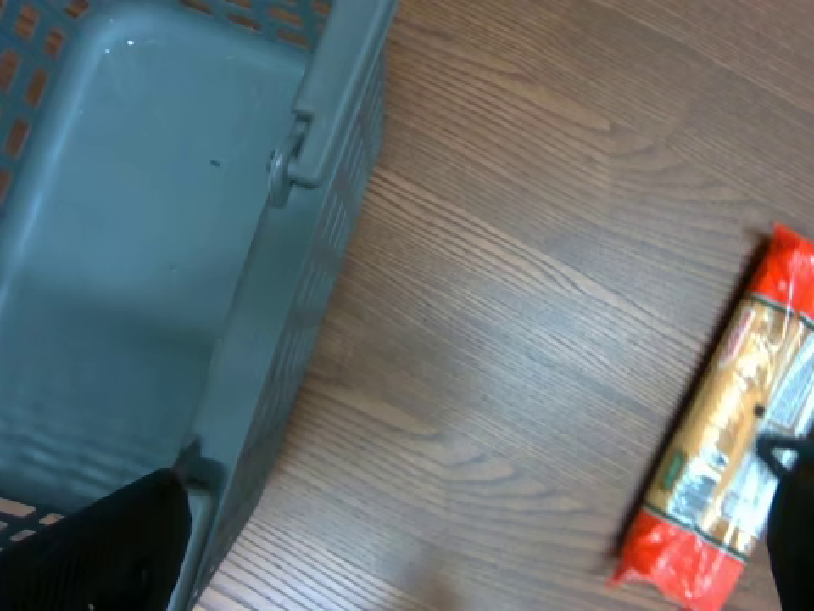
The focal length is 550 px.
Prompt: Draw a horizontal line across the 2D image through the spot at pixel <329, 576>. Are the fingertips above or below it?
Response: above

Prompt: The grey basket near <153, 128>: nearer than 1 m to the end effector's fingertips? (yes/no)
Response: yes

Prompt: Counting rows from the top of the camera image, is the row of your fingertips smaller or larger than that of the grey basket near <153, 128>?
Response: larger

